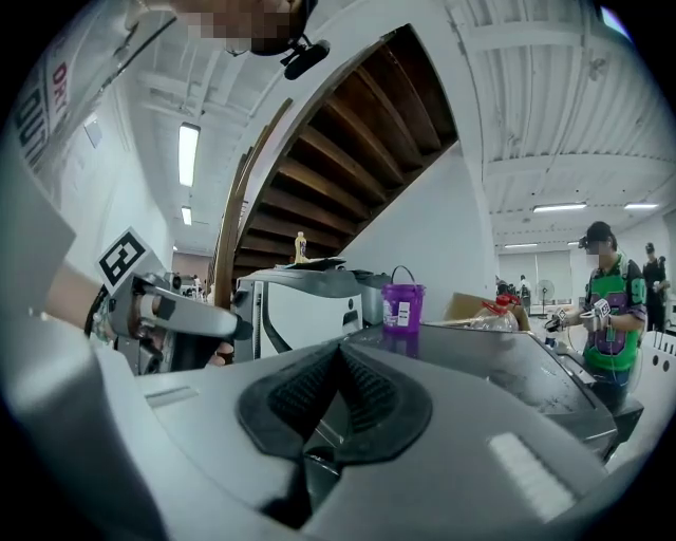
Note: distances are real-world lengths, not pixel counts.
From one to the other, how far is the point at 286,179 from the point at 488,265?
1863 millimetres

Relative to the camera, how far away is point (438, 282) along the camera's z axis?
55.08 inches

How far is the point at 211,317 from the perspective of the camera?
0.115 metres

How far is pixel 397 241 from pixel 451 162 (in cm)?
106.6

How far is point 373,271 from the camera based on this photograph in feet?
5.991

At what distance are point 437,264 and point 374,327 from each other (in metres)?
1.170

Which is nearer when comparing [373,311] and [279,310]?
[279,310]

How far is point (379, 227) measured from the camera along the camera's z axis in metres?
1.809

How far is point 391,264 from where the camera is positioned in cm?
170.5

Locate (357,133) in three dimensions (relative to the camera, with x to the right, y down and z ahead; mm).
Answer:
(120, -972, 970)

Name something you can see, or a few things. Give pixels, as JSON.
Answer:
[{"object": "green vest", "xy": [605, 284]}]

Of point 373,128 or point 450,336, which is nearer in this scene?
point 450,336

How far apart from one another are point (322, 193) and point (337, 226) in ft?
1.610

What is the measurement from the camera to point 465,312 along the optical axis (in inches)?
34.18

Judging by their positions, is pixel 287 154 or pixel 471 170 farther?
pixel 471 170

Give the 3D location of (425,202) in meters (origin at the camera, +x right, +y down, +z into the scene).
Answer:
(0.878, -0.666, 1.493)

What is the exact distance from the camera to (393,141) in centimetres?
115.8

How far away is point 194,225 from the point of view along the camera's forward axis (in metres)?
3.909
